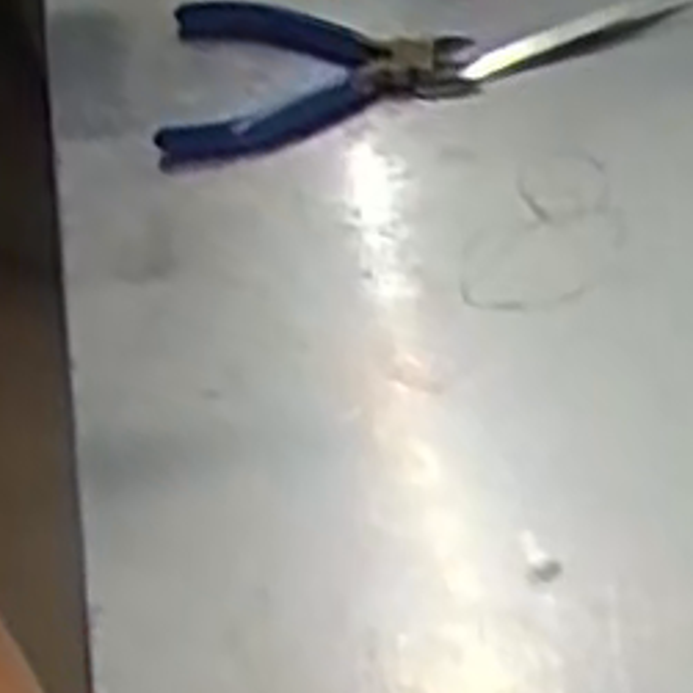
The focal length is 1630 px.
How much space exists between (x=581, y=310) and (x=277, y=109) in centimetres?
15.9

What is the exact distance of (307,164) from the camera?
0.617 metres

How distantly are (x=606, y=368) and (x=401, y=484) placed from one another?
8.3 centimetres

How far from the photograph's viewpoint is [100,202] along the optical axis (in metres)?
0.622

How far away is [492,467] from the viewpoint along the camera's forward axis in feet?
1.735

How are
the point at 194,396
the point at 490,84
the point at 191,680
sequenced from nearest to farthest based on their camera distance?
the point at 191,680, the point at 194,396, the point at 490,84

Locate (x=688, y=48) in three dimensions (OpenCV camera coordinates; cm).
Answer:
(13.6, -11.9, 64.4)

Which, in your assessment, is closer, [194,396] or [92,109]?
[194,396]

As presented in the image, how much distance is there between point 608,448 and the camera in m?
0.534

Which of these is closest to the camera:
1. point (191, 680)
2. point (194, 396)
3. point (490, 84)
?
point (191, 680)

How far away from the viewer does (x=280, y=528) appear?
0.515 meters

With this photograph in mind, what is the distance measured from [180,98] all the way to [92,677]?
24.8cm

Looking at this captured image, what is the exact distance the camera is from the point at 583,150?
608 millimetres

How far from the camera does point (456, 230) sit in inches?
23.17

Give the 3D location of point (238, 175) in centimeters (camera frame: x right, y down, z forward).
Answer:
(-4.0, -6.4, 62.4)

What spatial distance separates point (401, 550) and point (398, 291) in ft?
0.346

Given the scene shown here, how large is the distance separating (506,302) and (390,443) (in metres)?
0.069

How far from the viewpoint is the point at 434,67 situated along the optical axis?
63.2 centimetres

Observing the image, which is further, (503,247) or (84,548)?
(503,247)

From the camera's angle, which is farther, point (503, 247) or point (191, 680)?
point (503, 247)

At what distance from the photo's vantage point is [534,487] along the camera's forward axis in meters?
0.523

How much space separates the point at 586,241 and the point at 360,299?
83 mm

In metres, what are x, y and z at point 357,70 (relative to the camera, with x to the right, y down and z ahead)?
(0.005, -0.108, 0.648)
